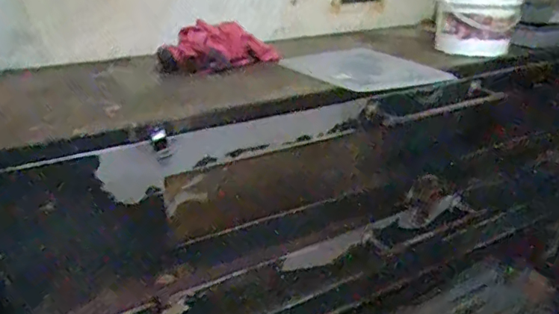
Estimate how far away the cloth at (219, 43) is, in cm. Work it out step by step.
Opposite edges: (156, 53), (280, 54)
Real size: about 30.8 cm
Size in pixels = sqrt((280 - 156)^2 + (54 - 53)^2) = 124 px
Focal length: about 500 px
Depth = focal length * real size / size in pixels = 500 * 30.8 / 124 = 124.2 cm
